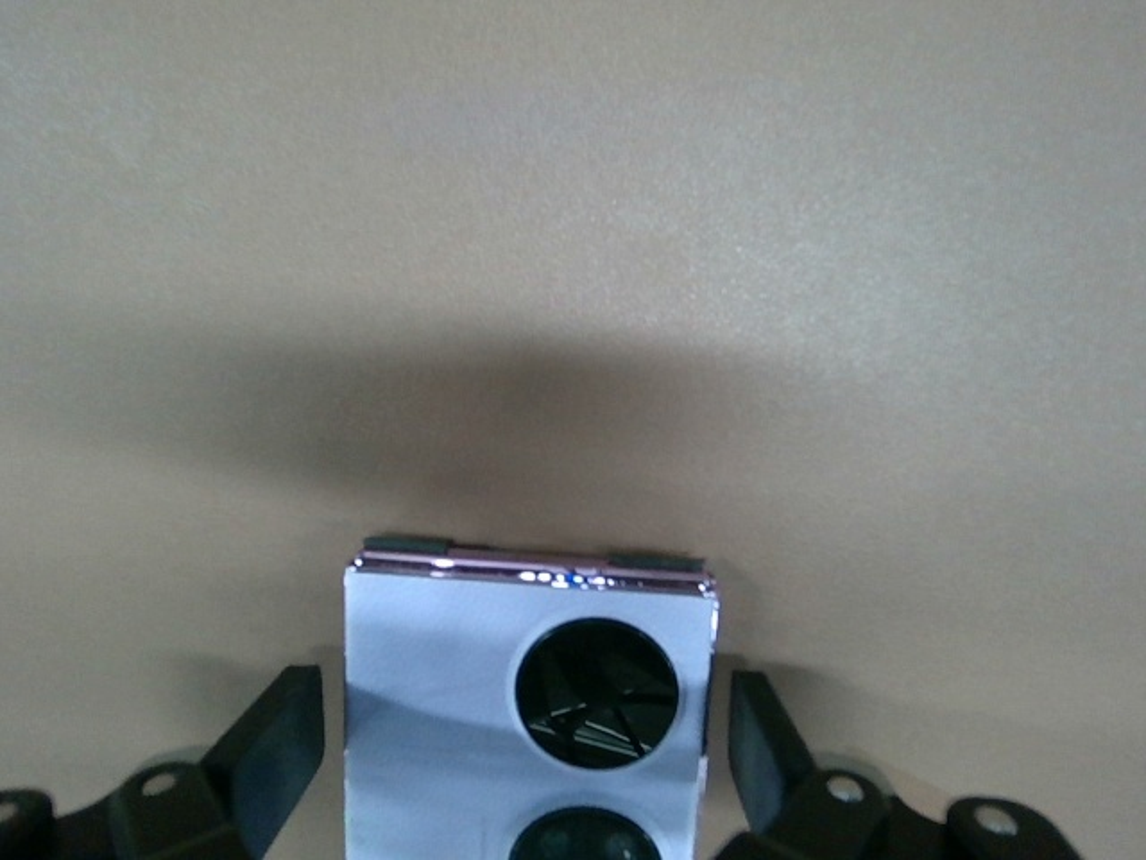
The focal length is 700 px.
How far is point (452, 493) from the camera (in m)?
0.15
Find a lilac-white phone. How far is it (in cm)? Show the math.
Position in the image: (530, 717)
Edges: (346, 698), (708, 698)
Size in the image = 708 - 346 = 362 px
True size: about 7.1 cm
Depth = focal length * true size / size in the image = 700 * 7.1 / 362 = 13.7 cm
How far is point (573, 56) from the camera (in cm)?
13.4
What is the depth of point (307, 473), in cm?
14.9
